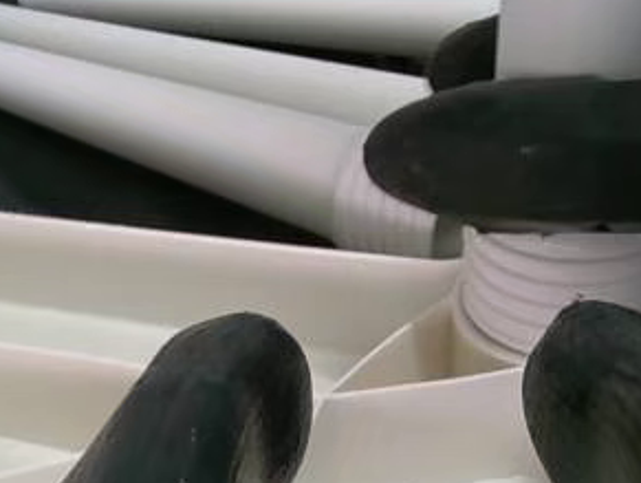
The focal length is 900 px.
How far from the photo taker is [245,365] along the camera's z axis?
0.083 metres

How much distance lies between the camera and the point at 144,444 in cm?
6.7

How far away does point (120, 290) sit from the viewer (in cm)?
23.6

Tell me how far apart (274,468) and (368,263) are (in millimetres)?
140

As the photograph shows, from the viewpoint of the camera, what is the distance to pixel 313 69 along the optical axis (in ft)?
1.072

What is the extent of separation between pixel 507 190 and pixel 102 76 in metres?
0.224

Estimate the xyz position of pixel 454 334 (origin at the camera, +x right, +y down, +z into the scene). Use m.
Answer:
(0.030, 0.021, 0.199)

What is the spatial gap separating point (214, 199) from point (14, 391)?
0.120 metres

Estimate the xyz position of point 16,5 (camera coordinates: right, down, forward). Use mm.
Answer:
(-182, -140, 543)

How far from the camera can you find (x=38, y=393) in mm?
203

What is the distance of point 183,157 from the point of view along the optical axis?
290 mm

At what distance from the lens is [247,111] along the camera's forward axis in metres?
0.277

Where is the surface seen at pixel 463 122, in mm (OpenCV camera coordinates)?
(27, -22, 167)

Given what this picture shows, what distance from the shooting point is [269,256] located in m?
0.232

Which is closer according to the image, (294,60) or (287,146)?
(287,146)

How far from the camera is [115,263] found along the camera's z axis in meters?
0.233

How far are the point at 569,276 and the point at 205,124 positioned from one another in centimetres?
14.7

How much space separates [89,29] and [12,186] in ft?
0.382
